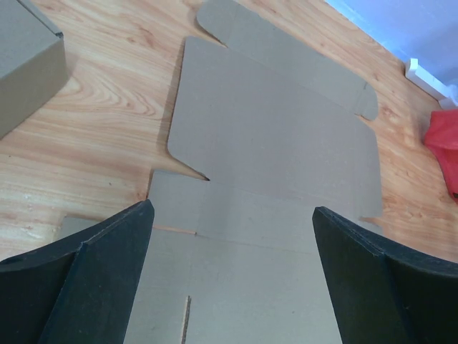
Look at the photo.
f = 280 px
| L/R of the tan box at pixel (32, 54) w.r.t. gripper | left |
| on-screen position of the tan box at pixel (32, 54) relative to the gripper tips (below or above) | above |
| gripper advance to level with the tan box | 9.7 cm |
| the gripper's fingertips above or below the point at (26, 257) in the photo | above |
